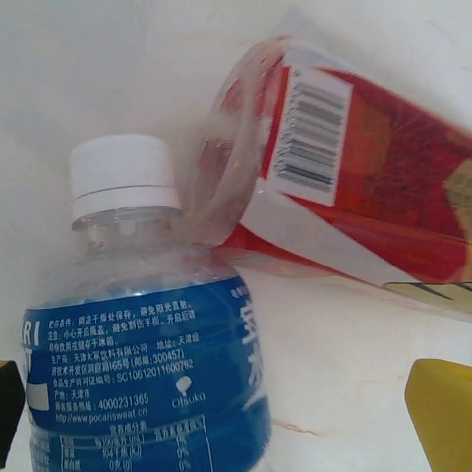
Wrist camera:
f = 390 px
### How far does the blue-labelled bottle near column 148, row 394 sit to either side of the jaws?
0.013 metres to the left

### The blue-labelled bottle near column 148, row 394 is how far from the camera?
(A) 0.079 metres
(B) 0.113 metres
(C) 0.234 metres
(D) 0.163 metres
A

